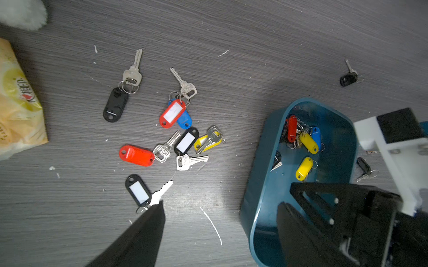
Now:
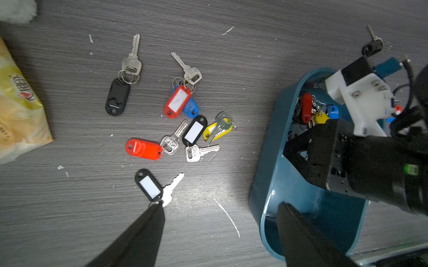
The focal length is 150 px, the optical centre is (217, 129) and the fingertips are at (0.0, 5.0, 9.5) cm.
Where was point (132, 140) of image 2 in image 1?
[126, 147]
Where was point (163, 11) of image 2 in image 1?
[166, 30]
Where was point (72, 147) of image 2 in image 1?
[66, 149]
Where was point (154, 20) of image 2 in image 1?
[157, 38]
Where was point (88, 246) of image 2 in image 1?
[72, 248]
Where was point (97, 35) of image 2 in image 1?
[101, 47]
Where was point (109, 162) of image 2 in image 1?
[101, 166]
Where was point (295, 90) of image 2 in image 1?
[283, 113]
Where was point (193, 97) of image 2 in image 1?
[187, 110]
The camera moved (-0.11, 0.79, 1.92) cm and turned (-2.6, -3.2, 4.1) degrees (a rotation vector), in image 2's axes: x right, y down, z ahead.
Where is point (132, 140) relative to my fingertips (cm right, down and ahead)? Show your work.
Match in image 1: (126, 147)
Lens distortion: small
Without the rotation = (126, 147) rotated by (2.6, 3.2, -4.1) degrees = (139, 146)
Parallax in x = 139 - 132 = 7 px, too small to triangulate
Estimated depth ≈ 20.6 cm
Right of the camera = (x - centre x) · depth / focal length = (132 - 217) · 20.6 / 150 = -11.7 cm
Down from the camera = (y - centre y) · depth / focal length = (140 - 129) · 20.6 / 150 = 1.5 cm
Offset = (right, down, depth) - fingertips = (-11.7, 1.5, 20.6) - (0.0, 5.0, 9.5) = (-11.7, -3.5, 11.1) cm
Between the fingers? no
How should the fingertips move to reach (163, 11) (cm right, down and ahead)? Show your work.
Match in image 1: (166, 30)
Lens distortion: small
Without the rotation = (166, 30) rotated by (2.6, 3.2, -4.1) degrees = (167, 26)
Parallax in y = 26 - 11 = 15 px
Pixels from centre = 26 - 129 = -103 px
Depth = (focal length · move down - pixels from centre · move ahead) / parallax = (150 · 0.79 - (-103) · 1.92) / 15 = (118.5 - (-197.76)) / 15 = 316.26 / 15 = 21.1 cm
Right of the camera ≈ -7.6 cm
Down from the camera ≈ -15.7 cm
Offset = (right, down, depth) - fingertips = (-7.6, -15.7, 21.1) - (0.0, 5.0, 9.5) = (-7.6, -20.7, 11.6) cm
Between the fingers? no
